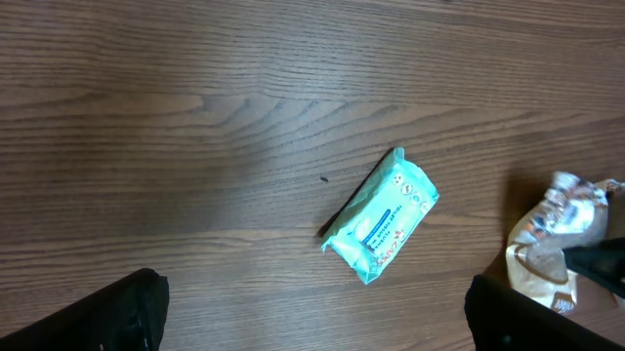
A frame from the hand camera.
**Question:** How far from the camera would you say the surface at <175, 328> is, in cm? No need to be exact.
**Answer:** Estimated at 30 centimetres.

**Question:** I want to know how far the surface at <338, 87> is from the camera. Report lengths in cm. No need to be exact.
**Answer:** Estimated at 30 centimetres.

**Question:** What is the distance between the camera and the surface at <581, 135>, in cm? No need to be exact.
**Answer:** About 39 centimetres from the camera.

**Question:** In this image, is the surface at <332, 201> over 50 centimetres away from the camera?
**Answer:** nope

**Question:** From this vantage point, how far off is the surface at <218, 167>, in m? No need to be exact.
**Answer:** 0.29 metres, roughly.

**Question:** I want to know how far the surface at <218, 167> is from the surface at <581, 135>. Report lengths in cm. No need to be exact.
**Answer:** approx 44 centimetres

